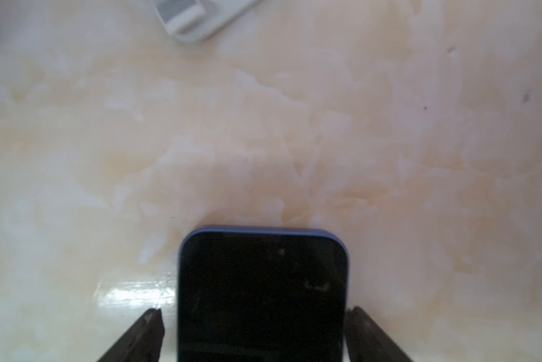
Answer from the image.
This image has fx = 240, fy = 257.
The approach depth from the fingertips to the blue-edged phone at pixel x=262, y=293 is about 1 centimeter.
